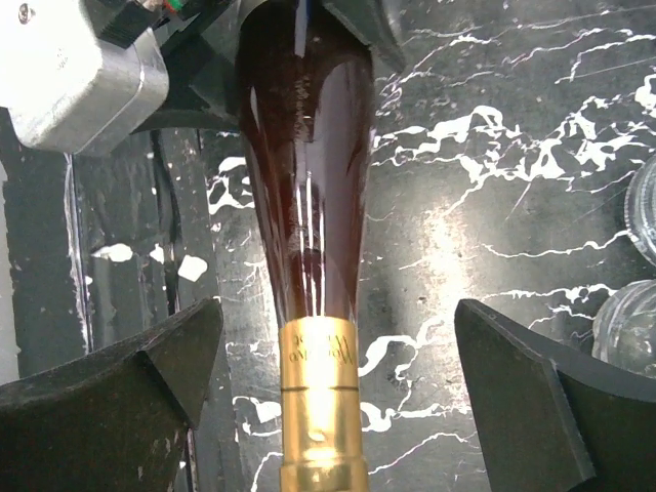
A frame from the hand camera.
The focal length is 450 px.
Q1. What's the range from the camera to the surface at 145,450 in inches?
A1. 3.7

Q2. is the gold foil near 322,410 further away than 2 inches from cam
Yes or no?
A2. Yes

Q3. Depth comparison between the surface at 42,81 and the surface at 650,35: which is farther?
A3. surface at 650,35

